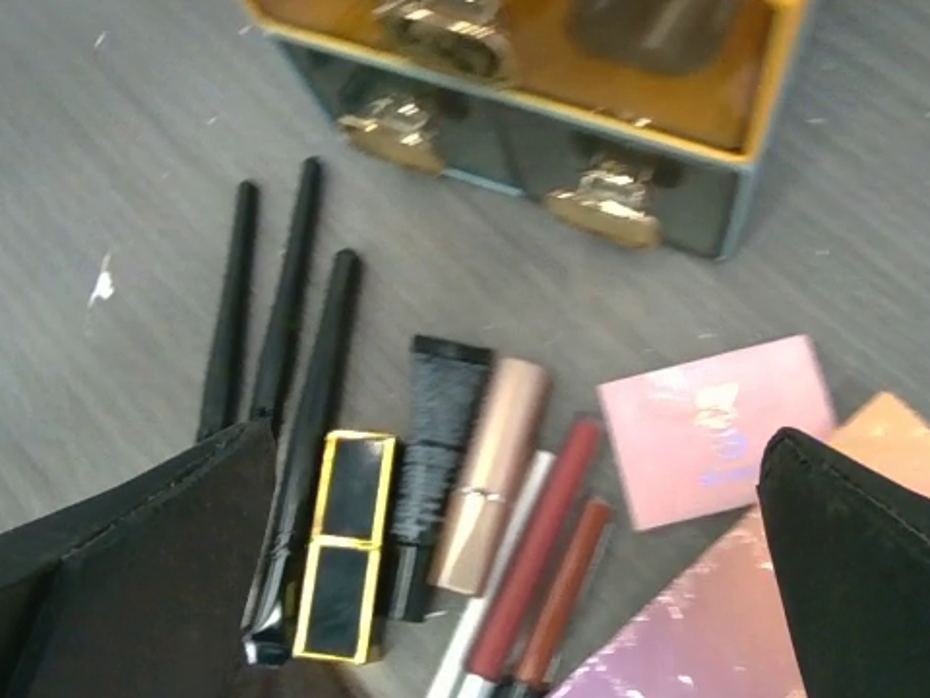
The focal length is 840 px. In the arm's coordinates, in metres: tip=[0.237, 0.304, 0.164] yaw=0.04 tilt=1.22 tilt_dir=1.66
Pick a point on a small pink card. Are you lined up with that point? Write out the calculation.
Small pink card: at (698, 412)
Going straight down, the gripper lands at: (571, 538)
Gap right in the image ≈ 0.045 m
Gap up in the image ≈ 0.040 m
Image right, in the arm's axes = (cos(yaw), sin(yaw)) = (cos(0.04), sin(0.04)) = (0.999, 0.040)
Image up, in the arm's axes = (-sin(yaw), cos(yaw)) = (-0.040, 0.999)
Move = gap right · image right + gap up · image up = 0.045 · (0.999, 0.040) + 0.040 · (-0.040, 0.999) = (0.043, 0.042) m
Goal = tip + move = (0.237, 0.304) + (0.043, 0.042) = (0.280, 0.346) m
Length of the move = √(0.043² + 0.042²) = 0.060 m
Lined up (within 0.02 m)? 0.060 ≥ 0.02, so no
